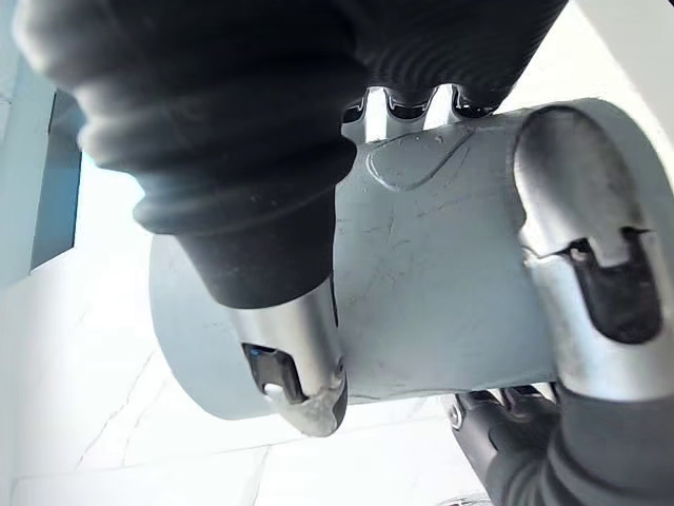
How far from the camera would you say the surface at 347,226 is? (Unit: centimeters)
9.1 cm
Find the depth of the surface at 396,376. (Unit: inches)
3.7 in
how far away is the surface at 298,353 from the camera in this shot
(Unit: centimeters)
7.3 cm
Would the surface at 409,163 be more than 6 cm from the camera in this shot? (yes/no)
yes
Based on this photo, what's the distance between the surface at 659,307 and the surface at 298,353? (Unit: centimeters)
7.3 cm
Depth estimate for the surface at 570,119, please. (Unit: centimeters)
6.8 cm
